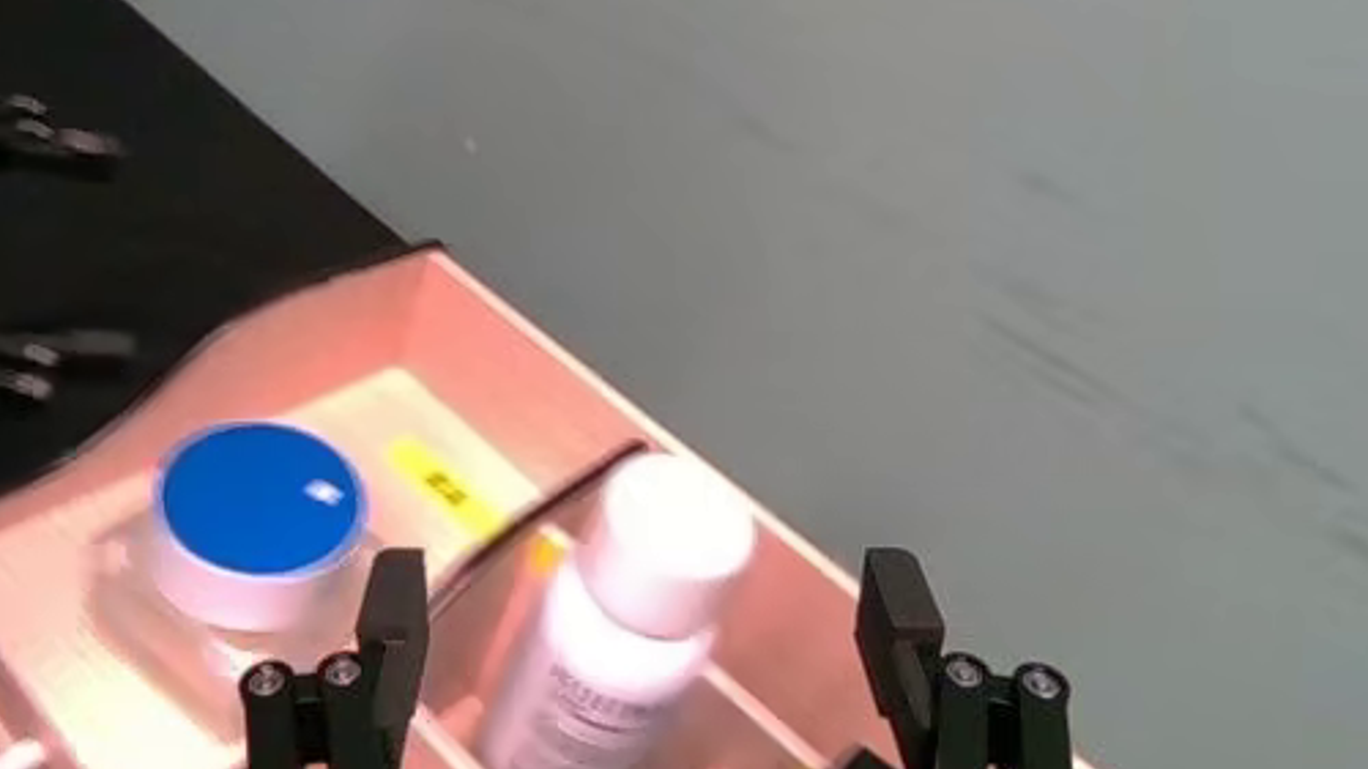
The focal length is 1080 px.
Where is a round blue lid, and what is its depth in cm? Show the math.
Location: (258, 499)
Opposite edges: (157, 500), (362, 500)
Size in pixels = 362 − 157 = 205 px
Physical size ≈ 5.0 cm
Distance = focal length × physical size / size in pixels = 1080 × 5.0 / 205 = 26.3 cm
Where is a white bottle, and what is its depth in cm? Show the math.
Location: (622, 633)
Opposite edges: (545, 597), (693, 680)
Size in pixels = √((693 − 545)² + (680 − 597)²) = 170 px
Physical size ≈ 3.9 cm
Distance = focal length × physical size / size in pixels = 1080 × 3.9 / 170 = 24.8 cm
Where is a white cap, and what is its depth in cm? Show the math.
Location: (666, 551)
Opposite edges: (619, 623), (708, 469)
Size in pixels = √((708 − 619)² + (623 − 469)²) = 178 px
Physical size ≈ 4.0 cm
Distance = focal length × physical size / size in pixels = 1080 × 4.0 / 178 = 24.3 cm
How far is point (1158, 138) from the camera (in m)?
0.385
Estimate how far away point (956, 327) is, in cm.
44.9
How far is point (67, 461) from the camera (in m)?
0.313
